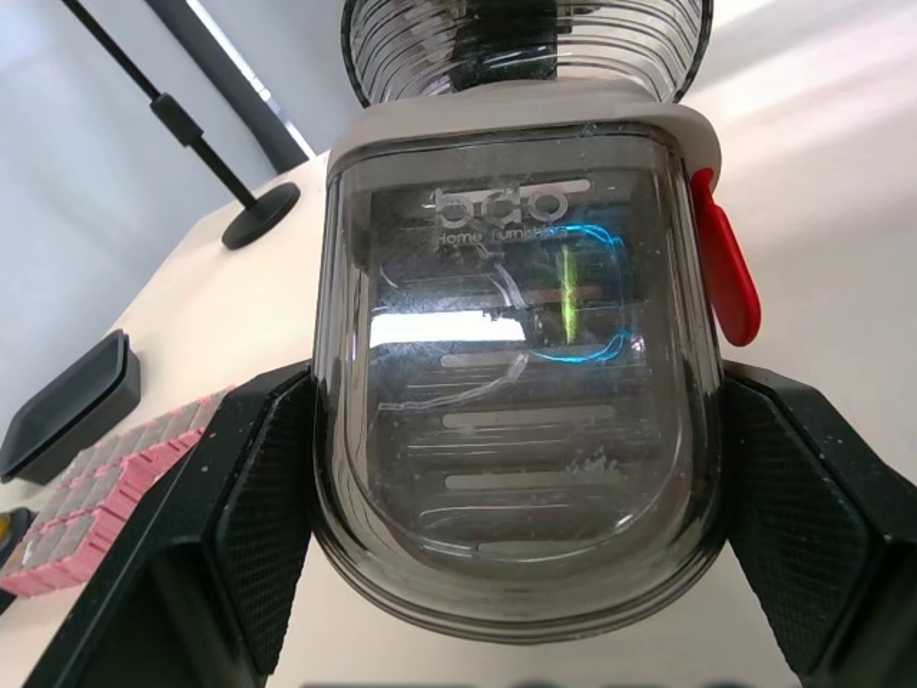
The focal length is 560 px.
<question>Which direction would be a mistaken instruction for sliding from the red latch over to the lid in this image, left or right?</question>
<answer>right</answer>
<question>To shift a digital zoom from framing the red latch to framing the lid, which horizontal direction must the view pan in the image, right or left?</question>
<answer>left</answer>
